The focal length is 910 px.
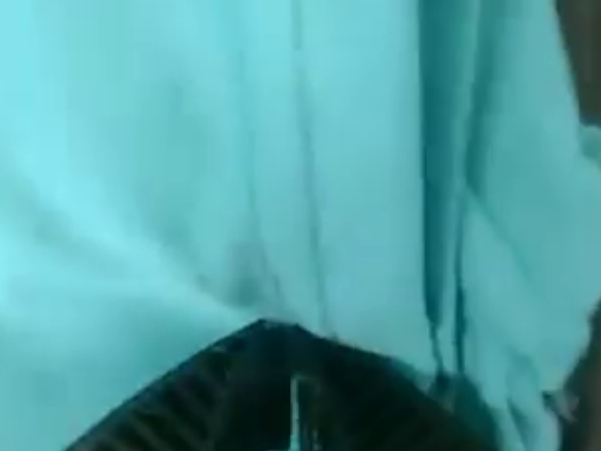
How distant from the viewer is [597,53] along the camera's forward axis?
0.142 m

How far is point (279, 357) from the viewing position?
0.424 ft

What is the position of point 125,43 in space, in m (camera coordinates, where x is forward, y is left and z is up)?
(0.141, 0.027, 0.028)

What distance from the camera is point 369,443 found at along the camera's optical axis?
109mm

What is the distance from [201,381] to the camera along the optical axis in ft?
0.391

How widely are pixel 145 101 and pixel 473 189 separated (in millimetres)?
53

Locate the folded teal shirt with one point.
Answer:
(17, 63)

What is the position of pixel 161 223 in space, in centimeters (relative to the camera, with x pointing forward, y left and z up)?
(14.8, 2.2, 0.0)

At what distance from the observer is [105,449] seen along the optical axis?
105 mm

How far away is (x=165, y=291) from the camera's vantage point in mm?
149

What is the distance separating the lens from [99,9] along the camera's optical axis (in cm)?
14.0

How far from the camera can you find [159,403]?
0.372ft
